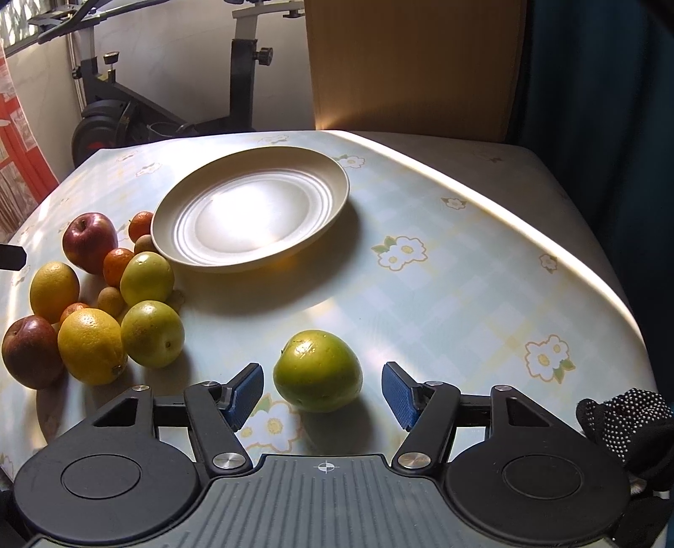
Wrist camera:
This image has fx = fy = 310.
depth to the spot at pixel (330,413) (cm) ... 17.8
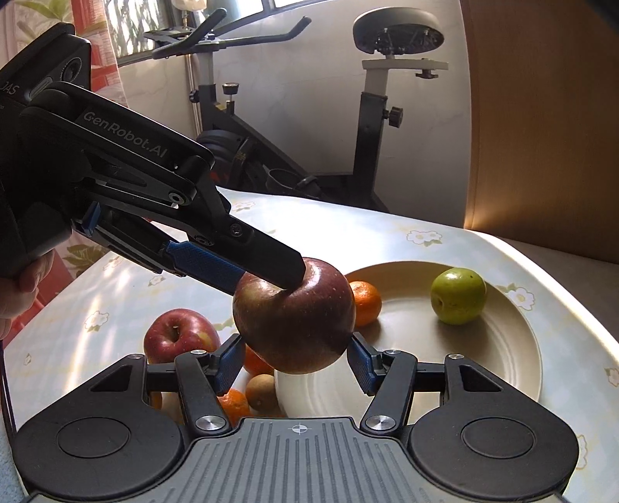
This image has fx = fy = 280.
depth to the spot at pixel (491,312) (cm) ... 19.7
